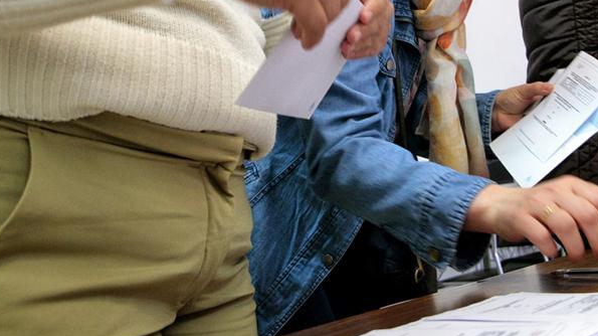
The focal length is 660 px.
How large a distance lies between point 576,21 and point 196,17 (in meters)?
0.95

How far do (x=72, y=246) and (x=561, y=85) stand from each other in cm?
84

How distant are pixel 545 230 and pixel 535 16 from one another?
854mm

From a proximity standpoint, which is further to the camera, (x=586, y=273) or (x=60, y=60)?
(x=586, y=273)

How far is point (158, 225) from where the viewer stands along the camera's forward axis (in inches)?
23.1

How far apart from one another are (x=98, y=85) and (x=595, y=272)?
0.57 metres

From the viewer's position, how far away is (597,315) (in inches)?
20.0

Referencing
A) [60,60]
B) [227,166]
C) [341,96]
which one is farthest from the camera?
[341,96]

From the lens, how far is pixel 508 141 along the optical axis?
1061 millimetres

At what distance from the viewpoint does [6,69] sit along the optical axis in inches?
20.8

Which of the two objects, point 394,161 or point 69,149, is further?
point 394,161

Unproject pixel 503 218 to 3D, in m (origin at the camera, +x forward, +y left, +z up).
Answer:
(0.66, -0.21, -0.05)

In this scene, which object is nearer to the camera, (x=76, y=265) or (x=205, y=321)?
(x=76, y=265)

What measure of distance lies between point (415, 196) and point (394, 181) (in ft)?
0.10

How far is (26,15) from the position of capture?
1.36 ft

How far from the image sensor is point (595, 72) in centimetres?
103

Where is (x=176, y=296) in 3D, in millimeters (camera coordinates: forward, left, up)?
(625, 108, -114)

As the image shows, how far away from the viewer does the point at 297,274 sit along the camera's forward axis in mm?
883

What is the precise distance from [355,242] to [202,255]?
0.39m

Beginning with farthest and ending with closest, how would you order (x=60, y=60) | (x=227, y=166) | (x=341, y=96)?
(x=341, y=96) → (x=227, y=166) → (x=60, y=60)

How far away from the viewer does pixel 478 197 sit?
686 millimetres

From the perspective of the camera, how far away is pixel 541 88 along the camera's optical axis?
3.75 feet

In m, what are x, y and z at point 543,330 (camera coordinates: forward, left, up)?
(0.47, -0.18, -0.12)
